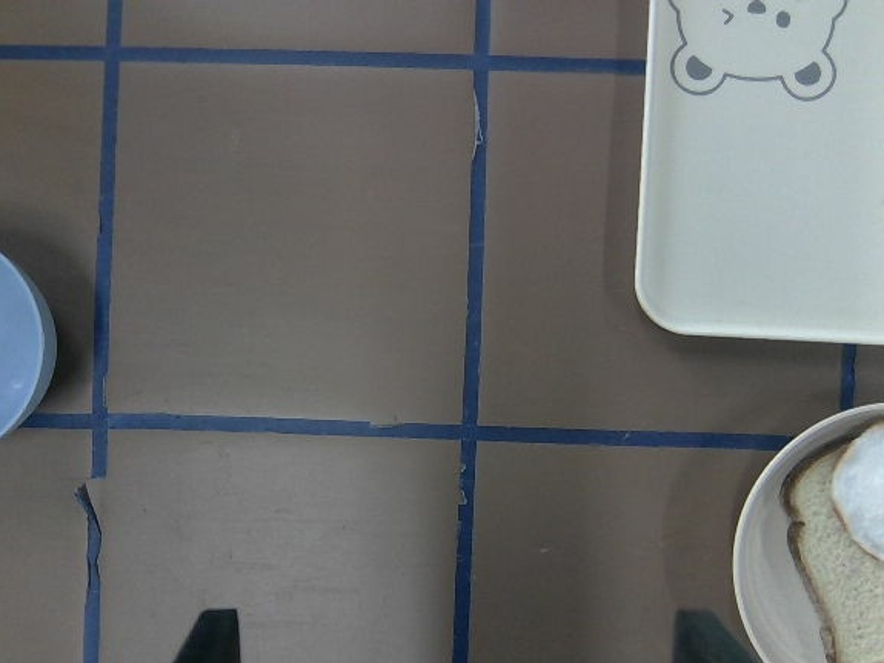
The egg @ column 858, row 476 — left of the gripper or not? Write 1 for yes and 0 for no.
0
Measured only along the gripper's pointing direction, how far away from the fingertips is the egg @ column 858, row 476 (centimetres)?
27.0 centimeters
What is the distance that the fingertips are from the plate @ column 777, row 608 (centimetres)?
38.1 centimeters
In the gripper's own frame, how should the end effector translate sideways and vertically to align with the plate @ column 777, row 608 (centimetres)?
right: 22.9 centimeters; down: 12.3 centimeters
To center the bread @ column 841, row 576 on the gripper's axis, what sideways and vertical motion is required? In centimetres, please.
right: 26.4 centimeters; down: 9.9 centimeters
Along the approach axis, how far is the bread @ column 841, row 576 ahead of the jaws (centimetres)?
27.1 centimeters
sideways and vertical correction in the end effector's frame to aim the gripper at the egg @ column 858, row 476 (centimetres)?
right: 27.0 centimeters; down: 3.5 centimeters
